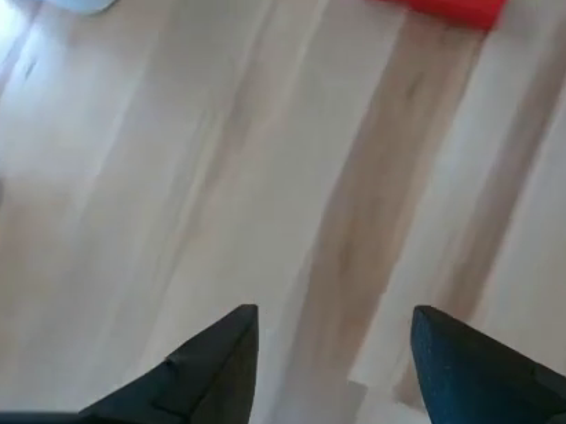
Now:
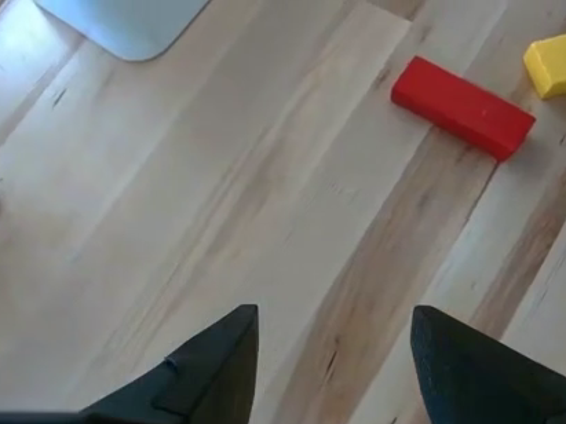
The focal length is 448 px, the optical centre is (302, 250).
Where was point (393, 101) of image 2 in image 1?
out of view
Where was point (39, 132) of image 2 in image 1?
[20, 107]
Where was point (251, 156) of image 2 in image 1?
[227, 84]
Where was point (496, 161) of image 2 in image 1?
[483, 31]
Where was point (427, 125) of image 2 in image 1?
[403, 10]
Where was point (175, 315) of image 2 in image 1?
[184, 257]
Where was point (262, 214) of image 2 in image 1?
[249, 140]
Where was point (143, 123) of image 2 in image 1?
[116, 75]
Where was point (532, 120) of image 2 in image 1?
out of view
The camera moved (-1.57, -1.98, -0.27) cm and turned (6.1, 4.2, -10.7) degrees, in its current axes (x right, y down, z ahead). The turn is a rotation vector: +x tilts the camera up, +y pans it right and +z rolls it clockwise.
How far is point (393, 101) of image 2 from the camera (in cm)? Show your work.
In image 1: out of view, so can't triangulate
Depth ≈ 26.2 cm
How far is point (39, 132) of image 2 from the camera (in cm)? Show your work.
In image 1: (20, 107)
Lens distortion: small
Without the rotation = (20, 107) rotated by (-6.1, -4.2, 10.7) degrees = (11, 99)
Disparity in y = 99 − 132 = -33 px
Pixels from centre = 99 − 250 = -151 px
Depth = (focal length × move down − pixels from centre × move ahead) ÷ disparity = (448 × (-1.98) − (-151) × (-0.27)) ÷ (-33) = (-887.04 − 40.77) ÷ (-33) = -927.81 ÷ (-33) = 28.1 cm
